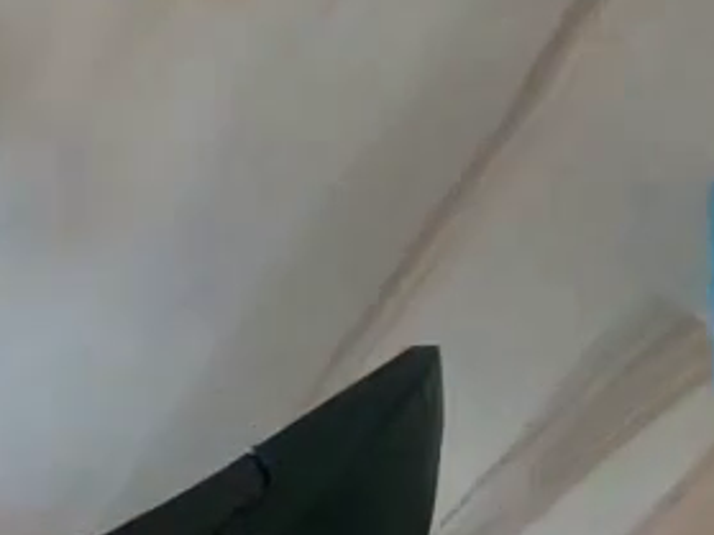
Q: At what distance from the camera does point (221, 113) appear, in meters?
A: 0.281 meters
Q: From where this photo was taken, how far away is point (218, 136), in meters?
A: 0.284 meters
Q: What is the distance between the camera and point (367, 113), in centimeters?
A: 26.4 centimeters
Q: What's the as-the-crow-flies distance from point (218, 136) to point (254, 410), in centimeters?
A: 9.5 centimeters
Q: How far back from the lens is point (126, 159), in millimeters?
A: 298 millimeters
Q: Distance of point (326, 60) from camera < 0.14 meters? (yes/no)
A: no
